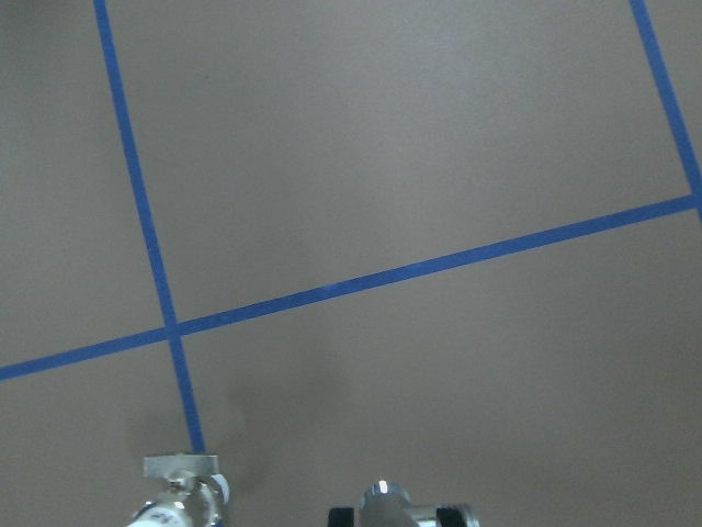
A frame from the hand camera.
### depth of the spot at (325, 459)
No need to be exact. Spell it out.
Thirty-six centimetres.

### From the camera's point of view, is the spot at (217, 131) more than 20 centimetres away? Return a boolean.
True

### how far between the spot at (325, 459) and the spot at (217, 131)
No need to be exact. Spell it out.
Twenty-six centimetres.

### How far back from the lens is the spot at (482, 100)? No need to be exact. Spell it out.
Thirty-seven centimetres.

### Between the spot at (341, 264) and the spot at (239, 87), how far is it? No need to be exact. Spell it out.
Sixteen centimetres.

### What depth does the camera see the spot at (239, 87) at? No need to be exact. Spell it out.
Thirty-nine centimetres.

